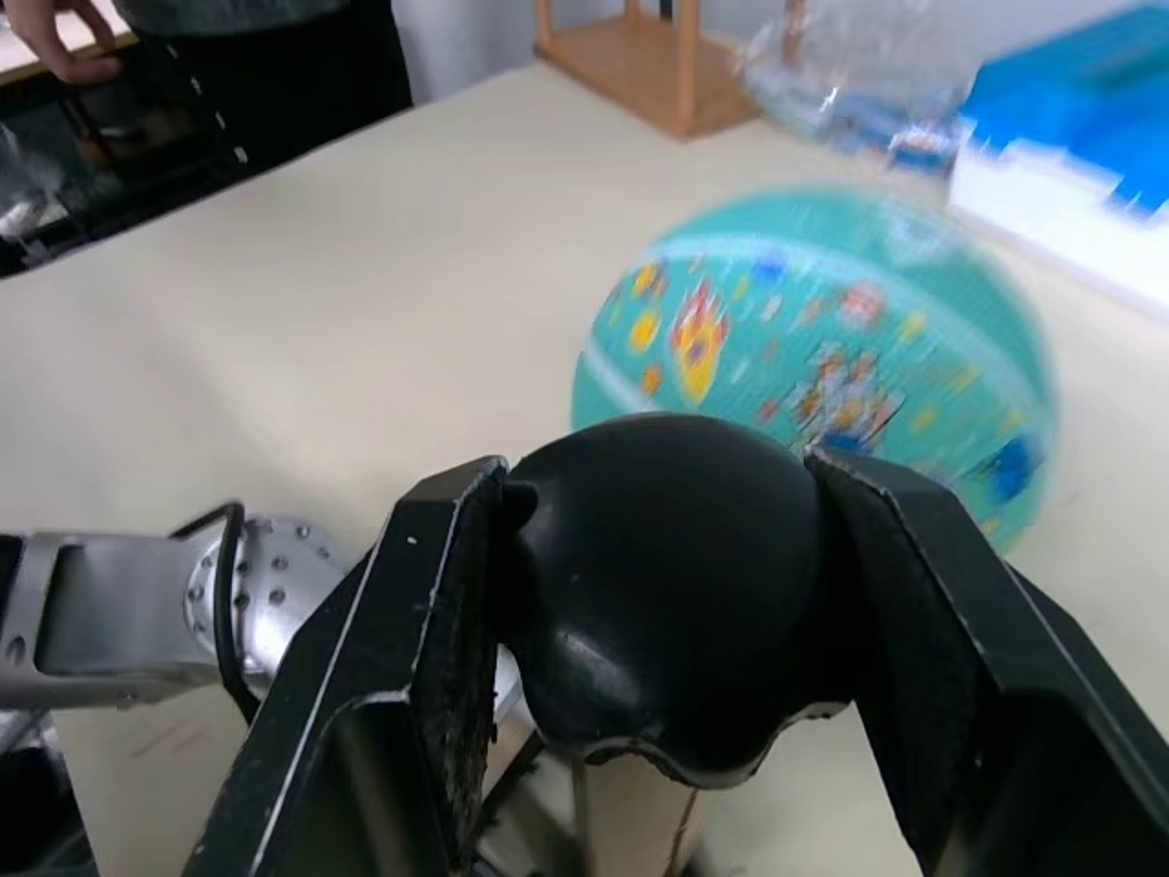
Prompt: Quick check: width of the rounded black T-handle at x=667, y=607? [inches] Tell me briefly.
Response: 1.5 in wide.

